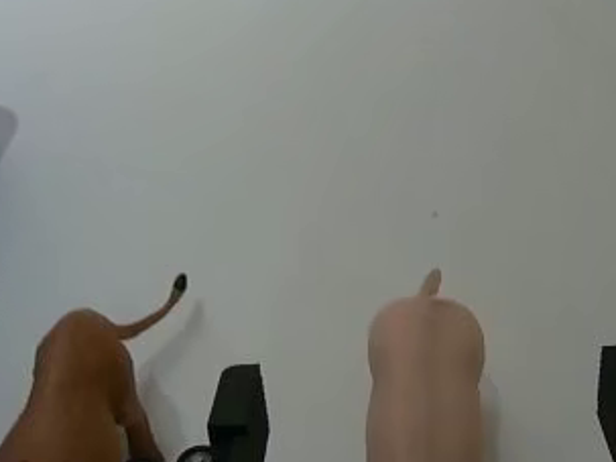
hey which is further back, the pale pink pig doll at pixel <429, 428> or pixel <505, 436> Pixel <505, 436>
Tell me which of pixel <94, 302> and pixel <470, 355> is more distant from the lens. Pixel <94, 302>
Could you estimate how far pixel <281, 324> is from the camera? About 0.260 metres
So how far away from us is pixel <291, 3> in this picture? About 0.367 metres
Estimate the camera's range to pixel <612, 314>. About 0.247 metres
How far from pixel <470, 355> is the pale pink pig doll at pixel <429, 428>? About 0.019 metres
